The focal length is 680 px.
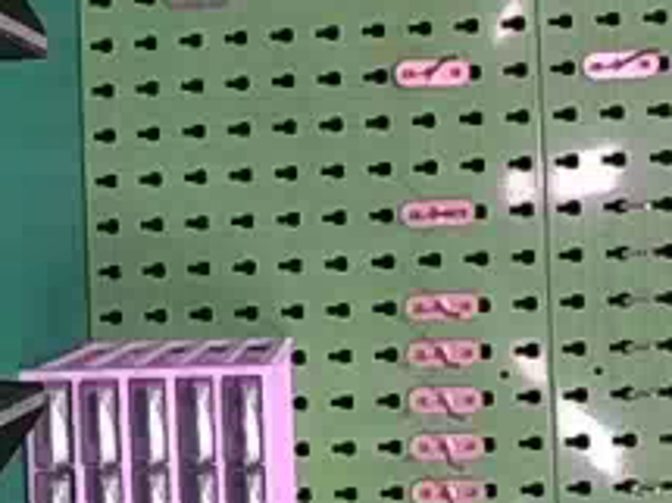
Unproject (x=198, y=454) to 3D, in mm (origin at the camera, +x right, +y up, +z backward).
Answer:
(-118, -173, -584)

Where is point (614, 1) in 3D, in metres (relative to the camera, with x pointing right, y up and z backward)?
(0.294, 0.265, -0.699)

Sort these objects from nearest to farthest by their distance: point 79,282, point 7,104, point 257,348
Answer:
point 7,104 → point 257,348 → point 79,282

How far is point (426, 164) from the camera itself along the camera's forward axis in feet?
2.388

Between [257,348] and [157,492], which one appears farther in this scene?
[257,348]

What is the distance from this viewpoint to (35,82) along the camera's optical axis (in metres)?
0.624

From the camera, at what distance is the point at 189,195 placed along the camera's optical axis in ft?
2.388

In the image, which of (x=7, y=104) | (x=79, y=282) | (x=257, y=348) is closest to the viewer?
(x=7, y=104)

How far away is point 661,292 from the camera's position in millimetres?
713

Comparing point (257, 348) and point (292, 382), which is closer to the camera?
point (257, 348)

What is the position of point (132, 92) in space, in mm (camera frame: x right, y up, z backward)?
(-221, 174, -724)

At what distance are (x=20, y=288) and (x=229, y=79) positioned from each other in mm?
301

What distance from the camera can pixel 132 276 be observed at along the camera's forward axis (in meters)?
0.734

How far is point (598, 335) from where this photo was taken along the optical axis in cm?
71.8

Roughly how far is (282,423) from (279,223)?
207 mm

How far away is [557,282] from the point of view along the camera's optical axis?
717 mm

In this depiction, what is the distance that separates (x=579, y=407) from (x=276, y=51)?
499mm

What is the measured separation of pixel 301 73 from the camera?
0.717 metres

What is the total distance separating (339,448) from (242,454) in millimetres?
190

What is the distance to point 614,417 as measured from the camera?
72.2cm

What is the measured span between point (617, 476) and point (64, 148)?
2.204 ft

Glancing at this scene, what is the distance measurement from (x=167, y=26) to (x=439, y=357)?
1.518ft
